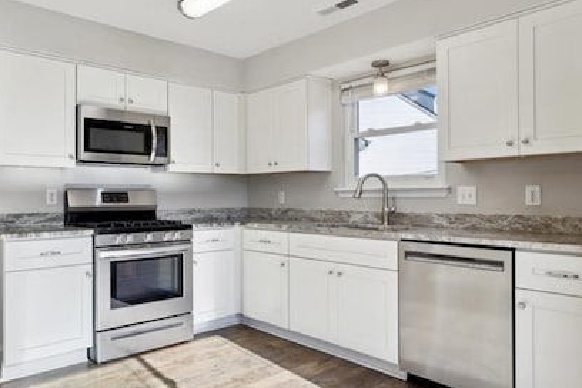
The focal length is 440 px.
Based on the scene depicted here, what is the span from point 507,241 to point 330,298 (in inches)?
48.3

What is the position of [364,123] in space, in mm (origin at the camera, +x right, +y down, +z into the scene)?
(608, -597, 3874)

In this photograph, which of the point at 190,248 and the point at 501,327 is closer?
the point at 501,327

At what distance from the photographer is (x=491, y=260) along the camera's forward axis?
93.3 inches

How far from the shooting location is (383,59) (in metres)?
3.40

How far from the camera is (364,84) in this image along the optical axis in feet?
12.5

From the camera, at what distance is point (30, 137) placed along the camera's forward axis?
115 inches

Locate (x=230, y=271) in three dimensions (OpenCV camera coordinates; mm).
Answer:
(-530, 671, 3777)

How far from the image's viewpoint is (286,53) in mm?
3939

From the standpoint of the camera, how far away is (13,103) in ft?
9.32

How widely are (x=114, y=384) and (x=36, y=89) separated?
2048mm

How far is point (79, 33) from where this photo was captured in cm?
318

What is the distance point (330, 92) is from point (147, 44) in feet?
5.27

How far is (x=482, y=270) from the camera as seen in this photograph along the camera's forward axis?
7.89ft

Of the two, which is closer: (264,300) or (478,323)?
(478,323)

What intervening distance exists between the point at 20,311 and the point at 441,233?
2596 mm

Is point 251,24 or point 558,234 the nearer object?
point 558,234

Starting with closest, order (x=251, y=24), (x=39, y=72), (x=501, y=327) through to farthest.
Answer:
1. (x=501, y=327)
2. (x=39, y=72)
3. (x=251, y=24)

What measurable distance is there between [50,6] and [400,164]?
282cm

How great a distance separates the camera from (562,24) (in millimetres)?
2439

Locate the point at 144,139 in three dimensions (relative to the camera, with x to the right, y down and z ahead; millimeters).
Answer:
(-1187, -443, 3494)

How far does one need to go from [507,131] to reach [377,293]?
3.92ft

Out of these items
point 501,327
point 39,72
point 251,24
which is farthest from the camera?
point 251,24
